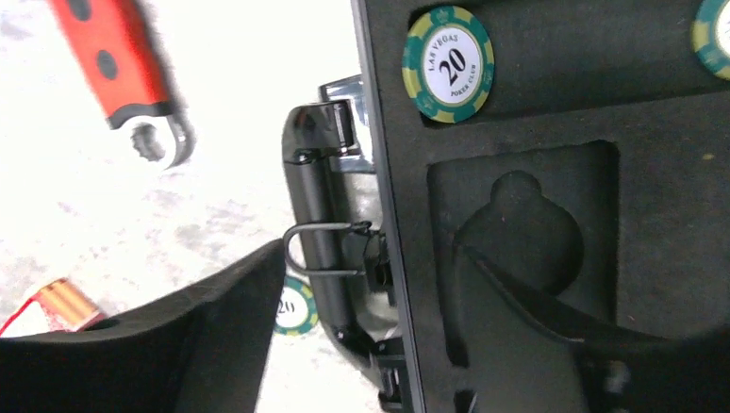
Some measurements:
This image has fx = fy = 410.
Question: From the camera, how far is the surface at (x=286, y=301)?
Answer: 244 mm

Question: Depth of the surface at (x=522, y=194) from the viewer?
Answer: 164 mm

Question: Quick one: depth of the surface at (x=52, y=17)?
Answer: 214 mm

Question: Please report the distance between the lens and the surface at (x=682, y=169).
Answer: 134 mm

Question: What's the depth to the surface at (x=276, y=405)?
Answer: 276 mm

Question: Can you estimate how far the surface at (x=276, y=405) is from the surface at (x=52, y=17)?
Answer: 258 mm

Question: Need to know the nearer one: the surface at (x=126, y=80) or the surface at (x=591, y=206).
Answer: the surface at (x=591, y=206)

